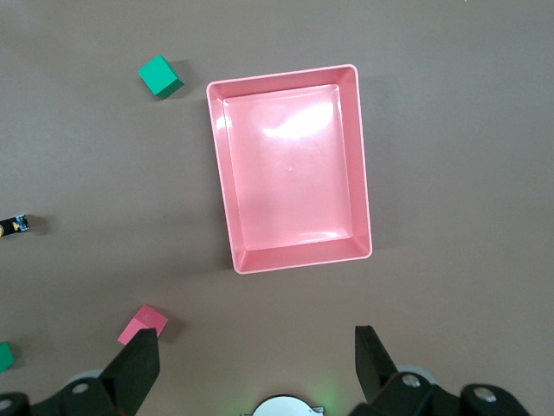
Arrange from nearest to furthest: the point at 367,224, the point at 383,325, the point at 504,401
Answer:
the point at 504,401 < the point at 367,224 < the point at 383,325

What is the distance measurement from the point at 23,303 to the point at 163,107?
50.3cm

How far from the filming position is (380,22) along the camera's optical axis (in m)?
0.602

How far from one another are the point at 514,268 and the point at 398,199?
11.58 inches

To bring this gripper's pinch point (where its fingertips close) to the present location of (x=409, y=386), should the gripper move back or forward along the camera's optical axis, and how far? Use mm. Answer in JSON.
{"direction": "back", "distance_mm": 63}

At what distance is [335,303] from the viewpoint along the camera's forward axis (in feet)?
2.304

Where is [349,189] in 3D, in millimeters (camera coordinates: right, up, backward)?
(137, 39, -654)

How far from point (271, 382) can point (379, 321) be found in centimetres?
27.4

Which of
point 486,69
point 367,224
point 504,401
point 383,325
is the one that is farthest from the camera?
point 383,325

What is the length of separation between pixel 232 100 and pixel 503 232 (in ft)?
1.979

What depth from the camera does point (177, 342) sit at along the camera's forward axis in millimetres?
714

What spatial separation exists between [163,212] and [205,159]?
0.444ft

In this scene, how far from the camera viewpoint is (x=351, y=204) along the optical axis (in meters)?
0.656

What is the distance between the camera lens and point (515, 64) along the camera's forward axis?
61.9 cm

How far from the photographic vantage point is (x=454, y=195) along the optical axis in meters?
0.663

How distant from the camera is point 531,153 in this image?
65.0 cm

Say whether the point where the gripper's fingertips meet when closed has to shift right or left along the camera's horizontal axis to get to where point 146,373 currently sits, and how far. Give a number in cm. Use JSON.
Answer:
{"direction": "left", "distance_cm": 4.4}

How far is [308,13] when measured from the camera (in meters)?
0.597

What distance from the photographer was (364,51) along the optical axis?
61.1cm

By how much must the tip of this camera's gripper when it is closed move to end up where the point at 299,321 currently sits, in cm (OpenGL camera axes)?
(5.5, -17.9, -54.5)

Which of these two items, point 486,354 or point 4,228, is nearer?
point 4,228

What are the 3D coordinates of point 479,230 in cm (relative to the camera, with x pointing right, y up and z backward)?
(40.8, -4.4, -67.7)

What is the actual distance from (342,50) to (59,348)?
32.99 inches

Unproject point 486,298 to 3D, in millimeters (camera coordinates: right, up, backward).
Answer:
(440, -189, -706)

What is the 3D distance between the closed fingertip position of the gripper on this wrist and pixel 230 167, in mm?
499

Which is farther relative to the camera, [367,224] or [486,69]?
[486,69]

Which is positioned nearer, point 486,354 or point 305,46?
point 305,46
